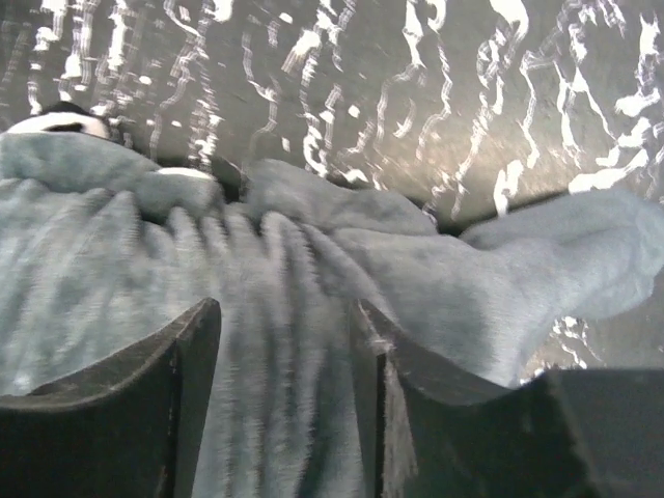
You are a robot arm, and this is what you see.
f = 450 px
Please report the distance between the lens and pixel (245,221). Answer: 227 millimeters
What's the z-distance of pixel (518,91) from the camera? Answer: 312 millimeters
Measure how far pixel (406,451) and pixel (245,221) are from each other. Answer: 174 millimeters
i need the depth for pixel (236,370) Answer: 165 millimeters
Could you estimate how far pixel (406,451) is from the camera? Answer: 69 millimeters
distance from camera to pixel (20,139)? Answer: 300 millimeters
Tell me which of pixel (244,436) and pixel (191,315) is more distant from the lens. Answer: pixel (244,436)
